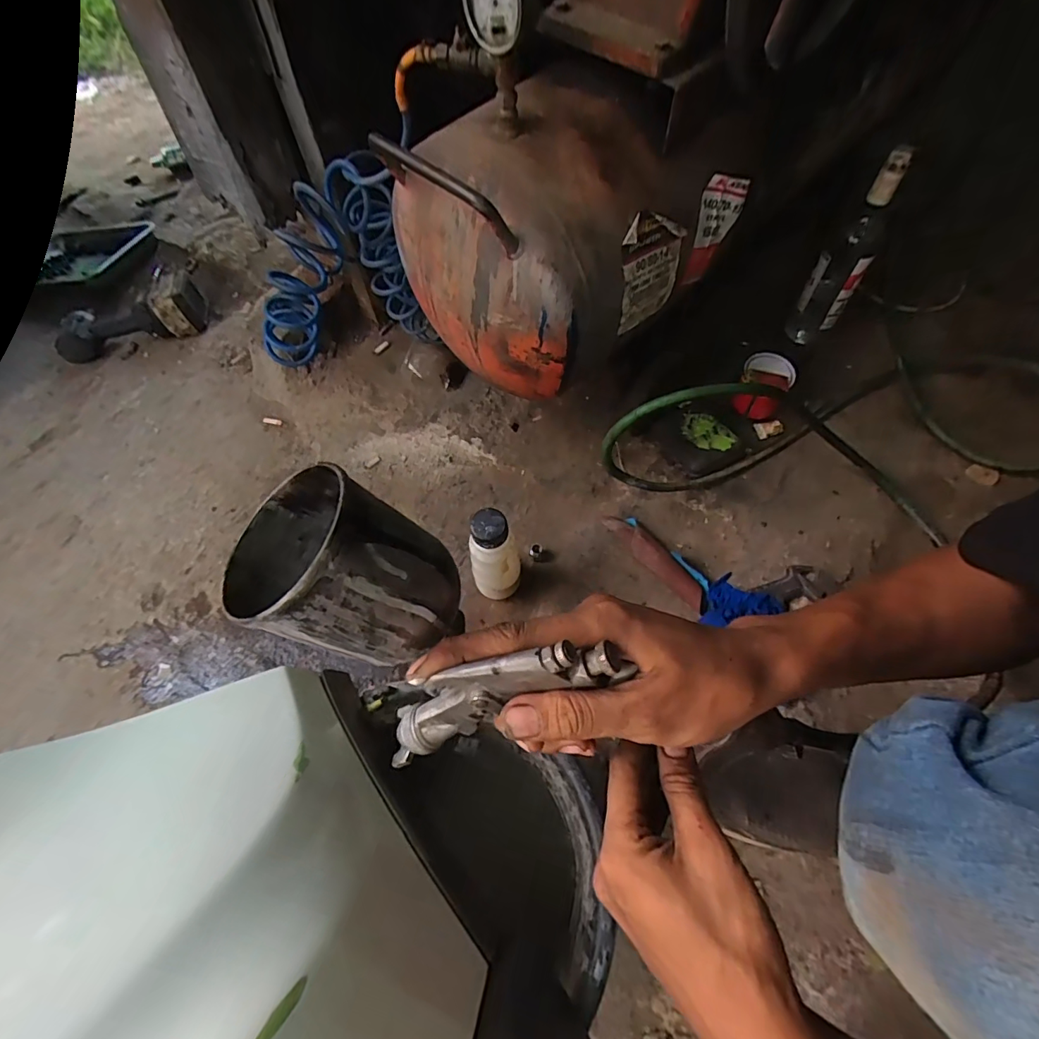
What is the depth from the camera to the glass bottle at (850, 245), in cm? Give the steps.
Edges: (913, 147), (795, 344)
Physical span across the view ≈ 34.9 cm
Span in pixels = √((913 - 795)² + (344 - 147)²) = 230 px
Focal length ≈ 490 px
Depth = focal length · physical span / span in pixels = 490 · 34.9 / 230 = 74.4 cm
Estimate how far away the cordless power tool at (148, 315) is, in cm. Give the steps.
Edges: (54, 341), (206, 303)
Physical span across the view ≈ 31.5 cm
Span in pixels = √((206 - 54)² + (341 - 303)²) = 157 px
Depth = focal length · physical span / span in pixels = 490 · 31.5 / 157 = 98.3 cm
